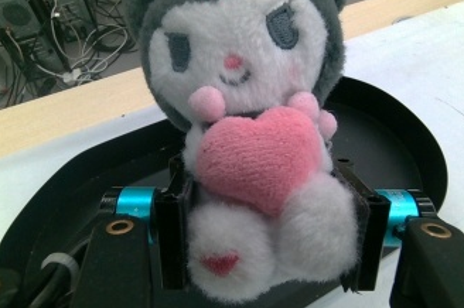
**Question:** need width of the pink heart at pixel (259, 154)
1. 5.0 centimetres
2. 1.6 centimetres
3. 2.8 centimetres
4. 0.9 centimetres
**Answer:** 3. 2.8 centimetres

